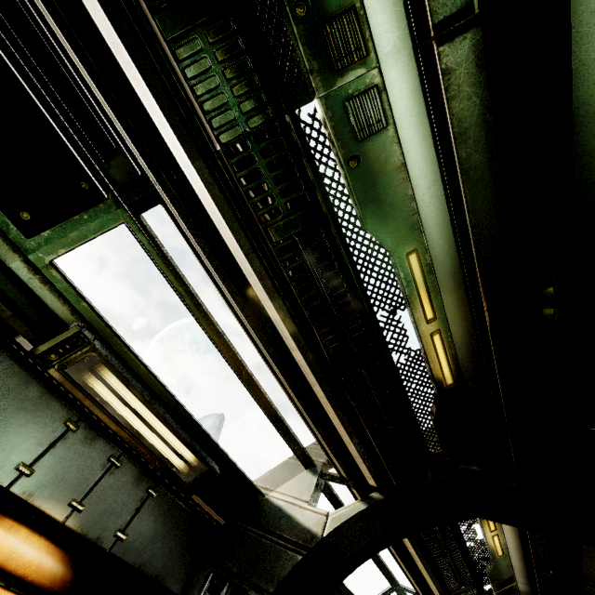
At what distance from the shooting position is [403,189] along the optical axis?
192cm

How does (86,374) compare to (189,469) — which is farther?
(189,469)

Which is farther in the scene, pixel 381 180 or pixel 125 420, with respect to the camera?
pixel 125 420

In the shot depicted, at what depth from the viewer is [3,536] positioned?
214 centimetres

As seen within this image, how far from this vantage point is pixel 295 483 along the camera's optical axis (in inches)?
140

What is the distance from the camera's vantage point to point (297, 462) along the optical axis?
3771 millimetres

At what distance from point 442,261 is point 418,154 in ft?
2.48

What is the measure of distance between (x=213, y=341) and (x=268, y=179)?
1.58 m

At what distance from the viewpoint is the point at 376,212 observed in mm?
1940

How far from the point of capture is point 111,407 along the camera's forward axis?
8.57 feet

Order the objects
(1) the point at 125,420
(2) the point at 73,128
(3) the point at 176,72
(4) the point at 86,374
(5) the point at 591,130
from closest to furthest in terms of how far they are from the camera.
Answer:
(3) the point at 176,72 < (5) the point at 591,130 < (2) the point at 73,128 < (4) the point at 86,374 < (1) the point at 125,420

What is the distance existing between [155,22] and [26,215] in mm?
1516

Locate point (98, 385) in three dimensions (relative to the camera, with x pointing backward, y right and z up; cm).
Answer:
(-246, -165, -73)

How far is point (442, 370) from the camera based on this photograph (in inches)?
103

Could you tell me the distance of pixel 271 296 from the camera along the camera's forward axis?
2113mm

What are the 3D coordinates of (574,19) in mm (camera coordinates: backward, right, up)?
(-1429, 1328, 1337)

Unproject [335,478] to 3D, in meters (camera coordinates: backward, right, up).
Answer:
(-3.55, 0.45, -2.16)

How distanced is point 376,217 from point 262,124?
88cm

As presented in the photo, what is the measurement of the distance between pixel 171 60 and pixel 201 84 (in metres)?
0.16

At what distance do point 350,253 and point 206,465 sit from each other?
2602 mm

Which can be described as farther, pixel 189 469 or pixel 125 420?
pixel 189 469

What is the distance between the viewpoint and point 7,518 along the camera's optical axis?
2197 mm

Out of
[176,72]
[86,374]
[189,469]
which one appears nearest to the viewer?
[176,72]
